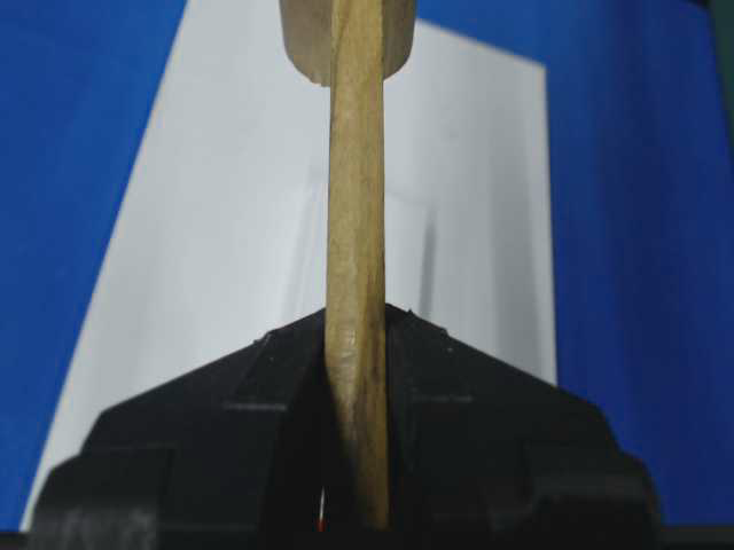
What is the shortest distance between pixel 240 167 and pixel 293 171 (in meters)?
0.027

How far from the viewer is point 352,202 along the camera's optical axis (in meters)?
0.128

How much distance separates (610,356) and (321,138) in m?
0.194

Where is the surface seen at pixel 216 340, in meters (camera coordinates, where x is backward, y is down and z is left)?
(-0.330, 0.025, 0.065)

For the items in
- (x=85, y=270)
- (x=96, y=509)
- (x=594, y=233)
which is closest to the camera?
(x=96, y=509)

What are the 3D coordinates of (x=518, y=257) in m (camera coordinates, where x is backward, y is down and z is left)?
(-0.405, -0.015, -0.085)

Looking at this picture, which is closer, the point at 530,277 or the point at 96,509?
the point at 96,509

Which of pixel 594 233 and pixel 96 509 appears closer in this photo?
pixel 96 509

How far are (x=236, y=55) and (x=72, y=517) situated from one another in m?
0.371

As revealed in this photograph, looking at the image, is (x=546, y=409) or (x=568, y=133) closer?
(x=546, y=409)

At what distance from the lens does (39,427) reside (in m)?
0.291

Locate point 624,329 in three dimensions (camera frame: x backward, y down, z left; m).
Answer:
(-0.410, 0.024, -0.144)

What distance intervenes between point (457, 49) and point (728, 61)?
0.213 m

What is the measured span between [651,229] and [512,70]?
0.432ft

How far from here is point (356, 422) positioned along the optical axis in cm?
11.8

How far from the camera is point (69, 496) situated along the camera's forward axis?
67mm

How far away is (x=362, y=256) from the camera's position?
12.6 cm

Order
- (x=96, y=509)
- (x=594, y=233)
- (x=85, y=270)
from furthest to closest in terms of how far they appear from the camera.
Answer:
(x=594, y=233) > (x=85, y=270) > (x=96, y=509)

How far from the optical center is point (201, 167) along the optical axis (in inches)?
14.41

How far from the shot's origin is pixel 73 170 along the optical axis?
0.344 metres

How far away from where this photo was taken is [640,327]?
415 millimetres

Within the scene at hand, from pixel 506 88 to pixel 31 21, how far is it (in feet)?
0.885

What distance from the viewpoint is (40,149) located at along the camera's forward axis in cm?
34.3
